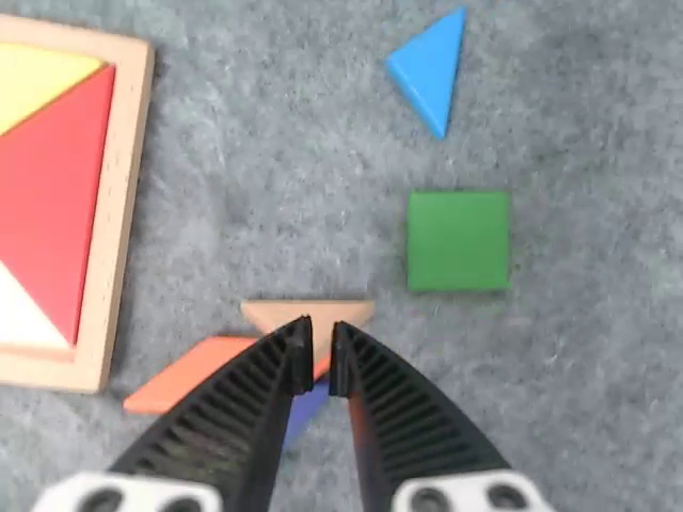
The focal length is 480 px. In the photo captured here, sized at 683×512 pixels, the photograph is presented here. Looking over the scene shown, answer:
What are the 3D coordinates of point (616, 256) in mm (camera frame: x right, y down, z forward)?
(105, 2, 182)

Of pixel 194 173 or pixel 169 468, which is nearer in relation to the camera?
pixel 169 468

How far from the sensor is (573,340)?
181 mm

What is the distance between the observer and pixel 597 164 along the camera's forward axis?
182mm

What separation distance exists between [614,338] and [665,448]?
4.9cm

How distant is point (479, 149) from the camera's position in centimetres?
17.9

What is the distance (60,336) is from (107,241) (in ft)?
0.116

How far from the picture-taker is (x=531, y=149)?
180 mm

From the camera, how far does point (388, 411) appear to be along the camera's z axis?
93 millimetres

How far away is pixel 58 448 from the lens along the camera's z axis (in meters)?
0.172

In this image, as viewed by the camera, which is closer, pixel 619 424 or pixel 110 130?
pixel 110 130

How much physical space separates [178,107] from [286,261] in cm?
6.7

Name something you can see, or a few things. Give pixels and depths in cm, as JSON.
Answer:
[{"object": "red triangle", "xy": [53, 214], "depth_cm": 16.1}, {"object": "green square", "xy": [459, 240], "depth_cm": 17.2}, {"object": "blue triangle", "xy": [430, 64], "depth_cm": 17.0}, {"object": "tan triangle", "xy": [280, 313], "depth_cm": 17.5}, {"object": "yellow triangle", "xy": [42, 79], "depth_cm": 16.1}, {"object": "square wooden tray", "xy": [125, 214], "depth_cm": 16.5}]

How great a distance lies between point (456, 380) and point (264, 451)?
0.108 m

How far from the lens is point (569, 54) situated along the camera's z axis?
18.1 centimetres

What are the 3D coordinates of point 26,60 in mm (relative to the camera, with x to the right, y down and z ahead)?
(-102, -63, 160)

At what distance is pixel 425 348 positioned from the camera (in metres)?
0.181
